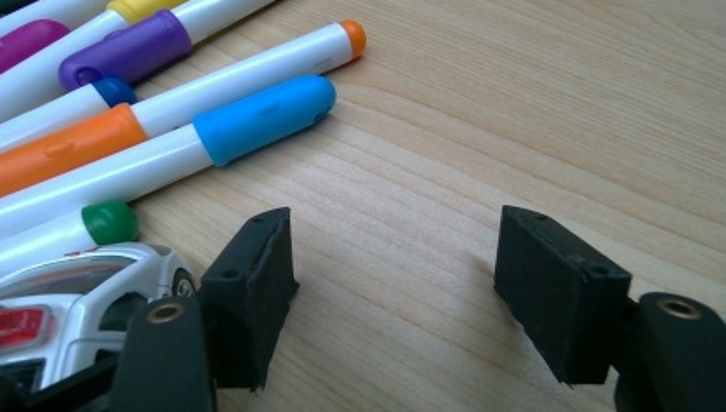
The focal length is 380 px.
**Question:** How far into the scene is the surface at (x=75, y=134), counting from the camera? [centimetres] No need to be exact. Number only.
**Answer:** 11

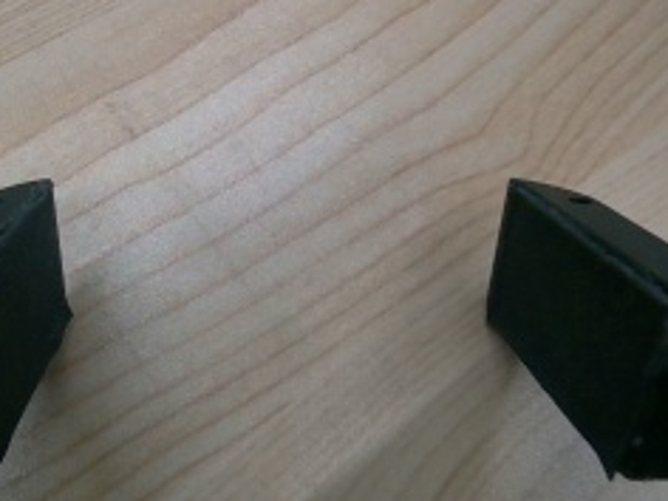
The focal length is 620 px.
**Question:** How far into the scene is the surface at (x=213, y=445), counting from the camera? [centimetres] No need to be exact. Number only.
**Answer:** 10

